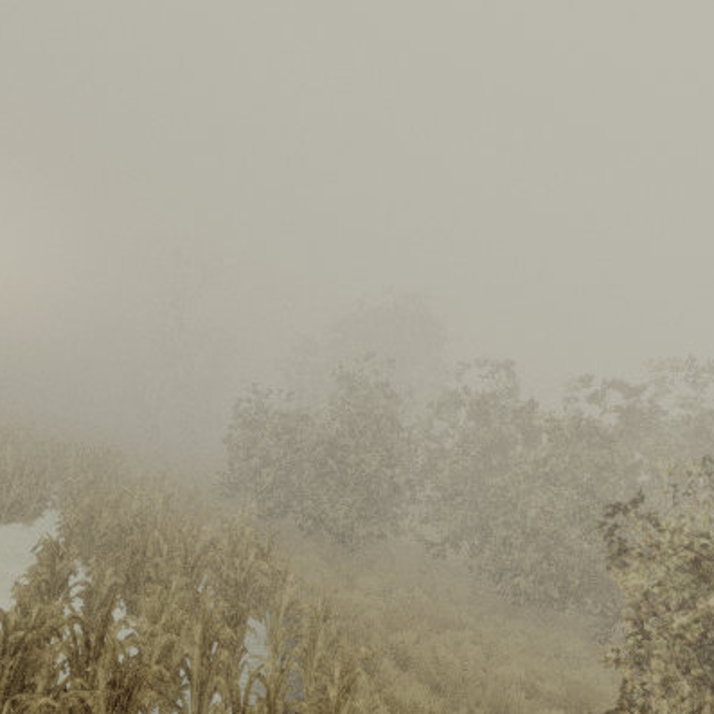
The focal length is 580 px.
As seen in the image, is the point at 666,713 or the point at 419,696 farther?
the point at 419,696

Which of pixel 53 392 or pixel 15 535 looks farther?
pixel 53 392

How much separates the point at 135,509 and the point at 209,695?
30.3 feet

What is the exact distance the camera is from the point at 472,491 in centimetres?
1931

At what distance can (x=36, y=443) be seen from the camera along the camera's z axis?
2143 centimetres

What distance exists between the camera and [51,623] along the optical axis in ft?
22.4

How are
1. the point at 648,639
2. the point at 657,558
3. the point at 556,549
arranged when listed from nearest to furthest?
the point at 648,639, the point at 657,558, the point at 556,549

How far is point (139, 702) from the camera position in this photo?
5740 millimetres

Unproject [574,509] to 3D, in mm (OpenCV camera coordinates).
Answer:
(5196, 3689, 14664)

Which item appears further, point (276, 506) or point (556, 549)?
point (276, 506)

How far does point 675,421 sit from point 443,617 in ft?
27.0

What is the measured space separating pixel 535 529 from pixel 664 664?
26.6 feet

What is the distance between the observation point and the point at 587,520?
1522 centimetres

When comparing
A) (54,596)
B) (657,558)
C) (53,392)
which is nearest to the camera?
(657,558)

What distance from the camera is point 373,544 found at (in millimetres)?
19645

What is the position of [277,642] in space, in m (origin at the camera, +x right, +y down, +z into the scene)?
(-1.10, 3.84, 7.88)

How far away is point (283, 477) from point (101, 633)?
14.3 m

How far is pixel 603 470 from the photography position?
47.7ft

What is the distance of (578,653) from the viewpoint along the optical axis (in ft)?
42.4

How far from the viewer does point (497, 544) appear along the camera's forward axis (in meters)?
17.1
